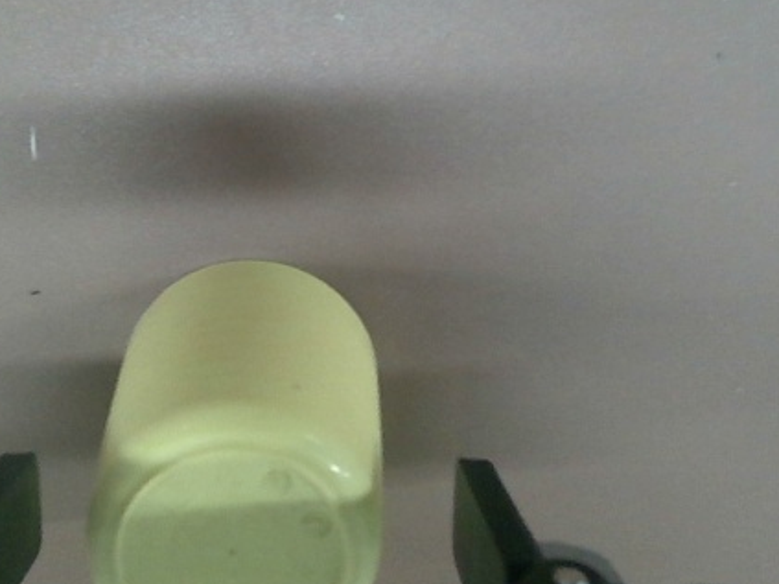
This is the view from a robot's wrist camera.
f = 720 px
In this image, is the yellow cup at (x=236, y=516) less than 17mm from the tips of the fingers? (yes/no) no
